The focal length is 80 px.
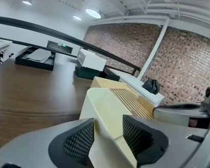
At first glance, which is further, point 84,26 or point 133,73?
point 84,26

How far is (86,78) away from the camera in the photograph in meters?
0.526

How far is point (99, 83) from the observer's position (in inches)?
13.87

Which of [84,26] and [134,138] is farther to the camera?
[84,26]

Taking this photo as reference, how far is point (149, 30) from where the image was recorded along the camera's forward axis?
1.785 meters

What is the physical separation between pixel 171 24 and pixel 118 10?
2.043m

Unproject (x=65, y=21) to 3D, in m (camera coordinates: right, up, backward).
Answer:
(-2.576, 3.812, -3.679)

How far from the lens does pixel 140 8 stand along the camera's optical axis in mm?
1910

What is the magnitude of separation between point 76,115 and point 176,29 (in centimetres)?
251.4

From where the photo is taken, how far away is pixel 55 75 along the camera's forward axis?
39.3cm

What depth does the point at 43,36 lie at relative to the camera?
386.5 cm

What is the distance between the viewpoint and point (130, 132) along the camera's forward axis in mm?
98

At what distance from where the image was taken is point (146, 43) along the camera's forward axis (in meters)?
1.892

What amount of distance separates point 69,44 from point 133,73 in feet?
17.234

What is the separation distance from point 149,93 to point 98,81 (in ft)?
2.421

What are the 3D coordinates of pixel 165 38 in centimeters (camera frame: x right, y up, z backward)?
(152.2, 113.6, -142.5)

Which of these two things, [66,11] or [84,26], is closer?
[66,11]
